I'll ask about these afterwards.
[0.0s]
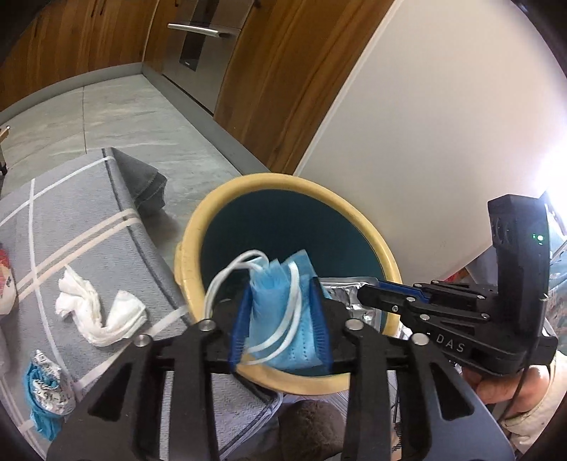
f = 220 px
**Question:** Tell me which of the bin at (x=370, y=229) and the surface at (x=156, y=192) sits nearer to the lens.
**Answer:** The bin at (x=370, y=229).

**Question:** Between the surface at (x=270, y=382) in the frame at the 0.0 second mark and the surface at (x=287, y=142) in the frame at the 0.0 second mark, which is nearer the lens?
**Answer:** The surface at (x=270, y=382) in the frame at the 0.0 second mark.

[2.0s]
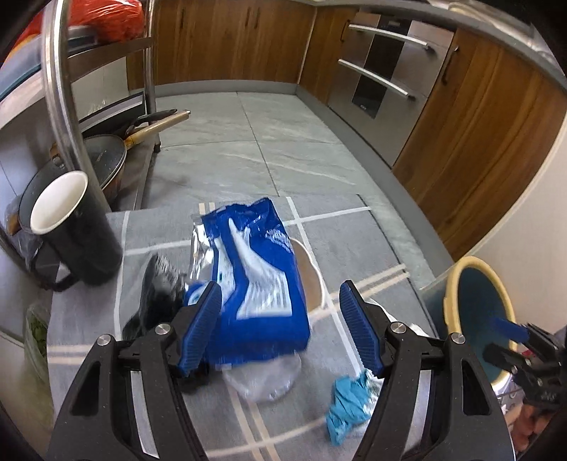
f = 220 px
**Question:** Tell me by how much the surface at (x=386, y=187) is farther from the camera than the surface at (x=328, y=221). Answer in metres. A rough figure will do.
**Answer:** 0.45 metres.

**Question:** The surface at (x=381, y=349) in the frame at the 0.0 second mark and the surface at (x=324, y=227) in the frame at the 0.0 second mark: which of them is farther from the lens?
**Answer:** The surface at (x=324, y=227) in the frame at the 0.0 second mark.

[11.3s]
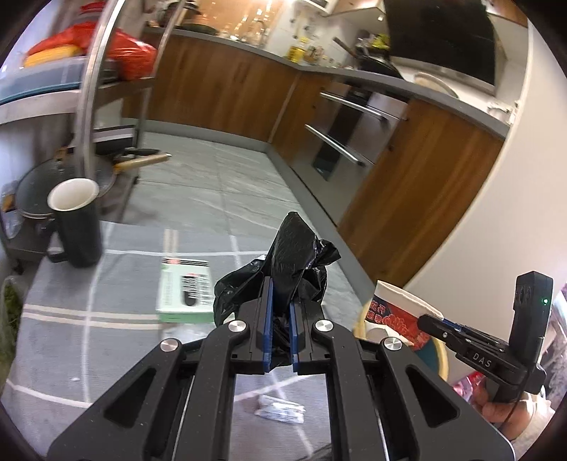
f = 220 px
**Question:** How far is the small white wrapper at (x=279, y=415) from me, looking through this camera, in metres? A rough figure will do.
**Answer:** 0.19 metres.

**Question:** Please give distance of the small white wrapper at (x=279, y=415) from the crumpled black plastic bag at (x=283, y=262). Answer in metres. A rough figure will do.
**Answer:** 0.21 metres.

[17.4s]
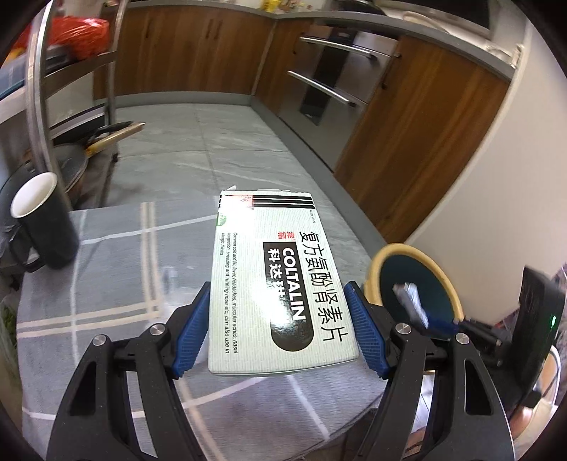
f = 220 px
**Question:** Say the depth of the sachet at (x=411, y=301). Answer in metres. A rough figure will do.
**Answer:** 0.17 metres.

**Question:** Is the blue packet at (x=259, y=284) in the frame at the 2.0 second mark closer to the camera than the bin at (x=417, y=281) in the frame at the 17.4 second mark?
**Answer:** Yes.

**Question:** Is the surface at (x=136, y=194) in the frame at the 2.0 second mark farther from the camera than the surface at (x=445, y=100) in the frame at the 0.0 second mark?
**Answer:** Yes.

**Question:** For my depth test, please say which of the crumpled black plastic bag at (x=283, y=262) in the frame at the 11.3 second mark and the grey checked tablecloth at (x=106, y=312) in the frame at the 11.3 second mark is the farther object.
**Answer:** The grey checked tablecloth.

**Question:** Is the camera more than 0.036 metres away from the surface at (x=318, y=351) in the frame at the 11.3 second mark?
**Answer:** Yes.

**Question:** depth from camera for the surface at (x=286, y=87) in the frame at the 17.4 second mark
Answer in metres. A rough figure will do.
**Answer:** 1.03 metres.

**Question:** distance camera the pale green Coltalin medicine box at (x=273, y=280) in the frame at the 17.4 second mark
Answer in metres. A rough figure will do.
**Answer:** 0.11 metres.

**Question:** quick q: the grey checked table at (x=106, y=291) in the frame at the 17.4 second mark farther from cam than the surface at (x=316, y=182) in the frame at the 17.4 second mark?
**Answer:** No.

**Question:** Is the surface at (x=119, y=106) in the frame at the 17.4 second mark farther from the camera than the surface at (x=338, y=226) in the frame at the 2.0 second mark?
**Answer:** Yes.

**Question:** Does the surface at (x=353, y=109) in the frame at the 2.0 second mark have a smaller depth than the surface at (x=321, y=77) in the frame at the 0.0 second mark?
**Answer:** No.

